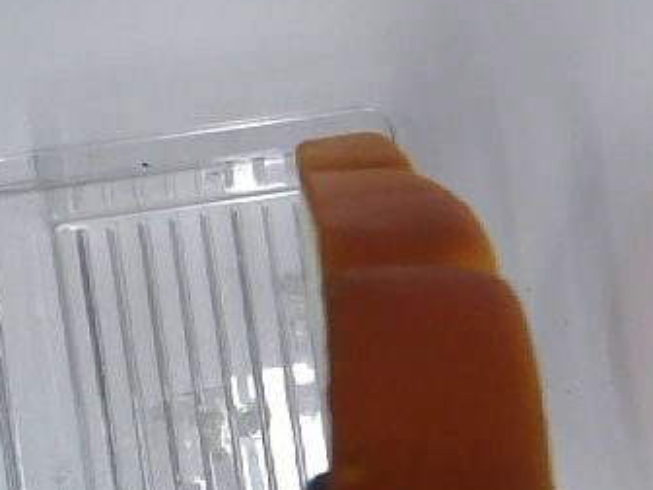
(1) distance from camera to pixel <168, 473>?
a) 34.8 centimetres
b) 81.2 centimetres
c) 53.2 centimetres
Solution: a)
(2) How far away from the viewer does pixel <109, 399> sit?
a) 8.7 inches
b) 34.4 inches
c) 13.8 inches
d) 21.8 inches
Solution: c)
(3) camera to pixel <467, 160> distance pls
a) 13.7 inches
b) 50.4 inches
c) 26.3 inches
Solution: a)
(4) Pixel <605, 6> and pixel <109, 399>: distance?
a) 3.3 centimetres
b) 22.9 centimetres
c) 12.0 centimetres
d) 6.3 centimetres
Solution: b)
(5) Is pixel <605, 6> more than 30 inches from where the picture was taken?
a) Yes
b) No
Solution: b)
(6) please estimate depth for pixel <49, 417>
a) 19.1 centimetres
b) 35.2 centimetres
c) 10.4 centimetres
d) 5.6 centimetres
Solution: b)
